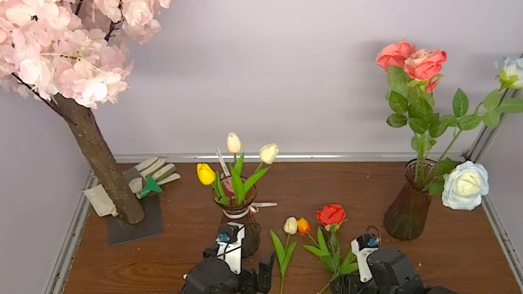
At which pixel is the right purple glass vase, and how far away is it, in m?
(405, 216), 0.978 m
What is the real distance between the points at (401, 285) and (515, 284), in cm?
50.7
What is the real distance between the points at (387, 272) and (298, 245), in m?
0.39
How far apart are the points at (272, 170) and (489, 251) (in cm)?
63.1
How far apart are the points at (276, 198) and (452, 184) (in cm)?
51.5
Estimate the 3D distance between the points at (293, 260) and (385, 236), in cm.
25.9
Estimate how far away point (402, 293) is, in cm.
65.1
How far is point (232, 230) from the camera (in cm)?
71.2
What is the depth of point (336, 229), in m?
1.03
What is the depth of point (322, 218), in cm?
103.3
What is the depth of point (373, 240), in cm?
76.5
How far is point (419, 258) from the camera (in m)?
1.02
